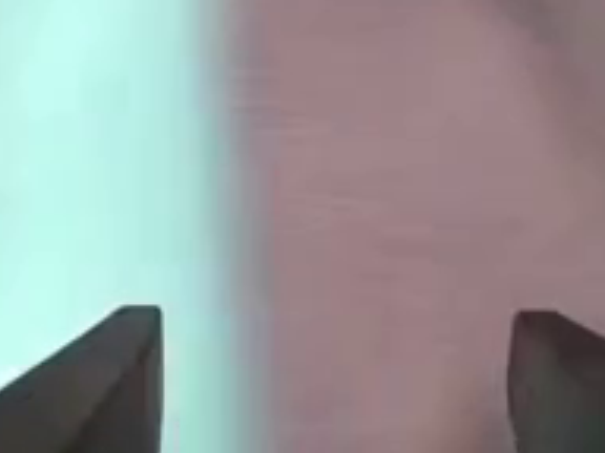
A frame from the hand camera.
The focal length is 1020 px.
Question: What depth does the camera see pixel <165, 275> at? Tell me briefly.
Answer: Depth: 22 centimetres.

Question: What depth does the camera see pixel <590, 448> at? Tell me briefly.
Answer: Depth: 9 centimetres.

Question: What depth does the camera see pixel <218, 259> at? Tell me briefly.
Answer: Depth: 22 centimetres.

Question: What depth does the camera see pixel <196, 435> at? Tell me briefly.
Answer: Depth: 20 centimetres.

Question: What depth does the camera see pixel <461, 341> at? Tell me briefly.
Answer: Depth: 20 centimetres.

Question: What depth does the camera see pixel <184, 423> at? Tell me briefly.
Answer: Depth: 20 centimetres.

Question: How far away from the viewer does pixel <178, 391> sit? Answer in a sentence.
Answer: I'd say 21 centimetres.

